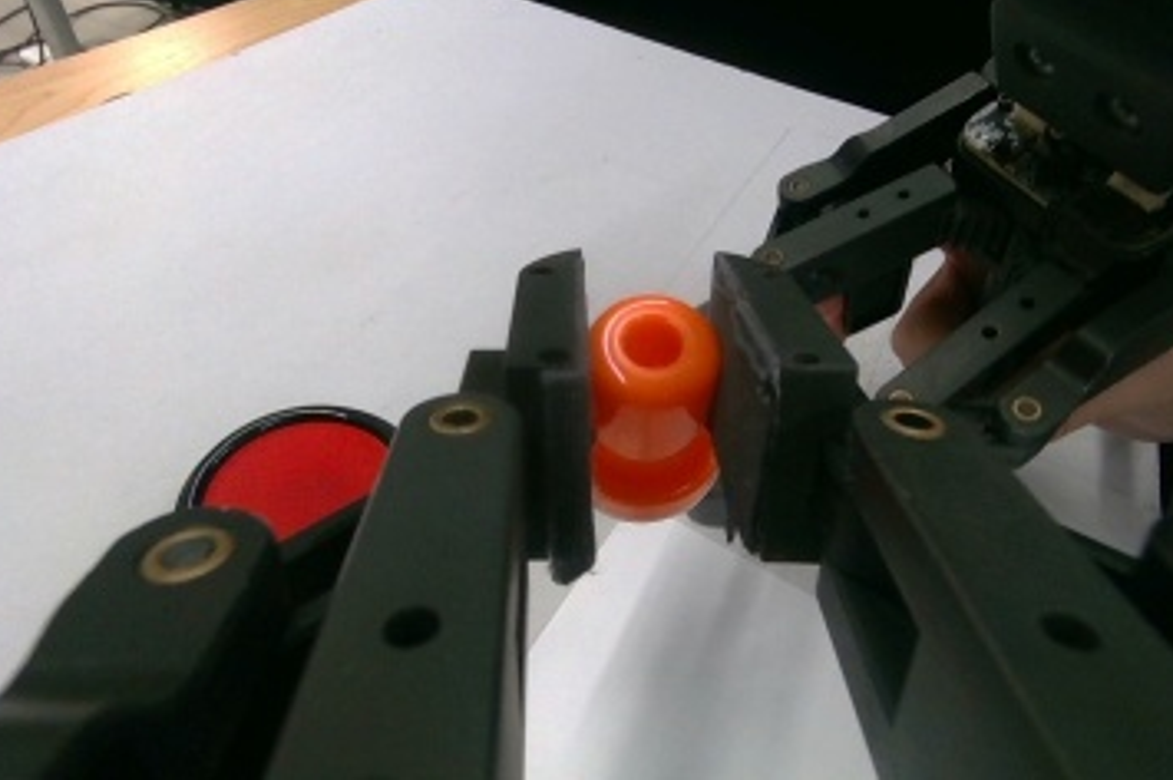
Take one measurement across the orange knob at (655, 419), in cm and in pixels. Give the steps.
Physical span ≈ 3.3 cm
Opposite edges: (653, 295), (658, 516)
Apparent span = √((658 − 653)² + (516 − 295)²) = 221 px
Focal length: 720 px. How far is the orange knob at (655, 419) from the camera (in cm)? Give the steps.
Distance from the camera = focal length × physical span ÷ apparent span = 720 × 3.3 ÷ 221 = 10.8 cm
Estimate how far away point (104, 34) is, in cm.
179.6
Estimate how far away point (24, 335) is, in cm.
24.8
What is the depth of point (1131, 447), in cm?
27.5
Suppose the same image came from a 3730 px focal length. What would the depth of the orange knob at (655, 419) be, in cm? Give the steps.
Distance from the camera = focal length × physical span ÷ apparent span = 3730 × 3.3 ÷ 221 = 55.7 cm
